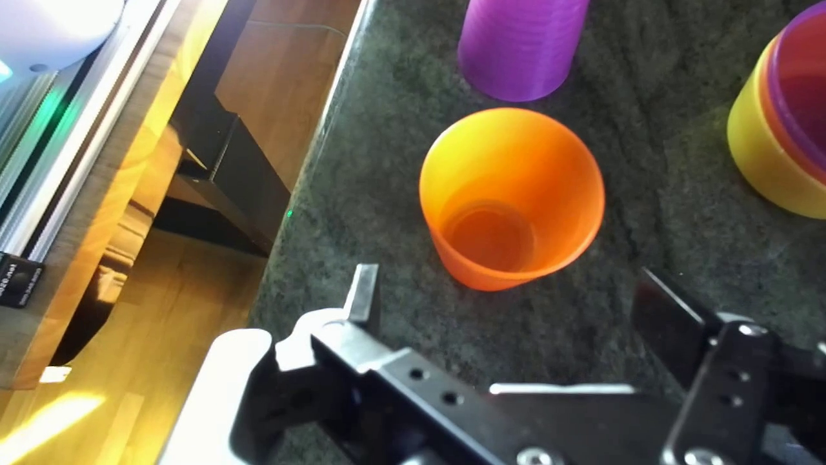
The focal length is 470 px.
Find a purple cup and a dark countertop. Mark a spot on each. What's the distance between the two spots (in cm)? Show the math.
Purple cup: at (519, 54), depth ≈ 27.2 cm
Dark countertop: at (364, 206), depth ≈ 28.6 cm
Difference in the image plane ≈ 12.5 cm
Depth difference = 28.6 − 27.2 = 1.4 cm
Total distance = √(difference in the image plane² + depth difference²) = √(12.5² + 1.4²) = 12.6 cm
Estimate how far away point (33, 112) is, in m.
0.395
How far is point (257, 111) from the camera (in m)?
1.332
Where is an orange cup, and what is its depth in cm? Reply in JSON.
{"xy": [512, 200], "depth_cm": 27.5}
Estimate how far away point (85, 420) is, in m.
1.134
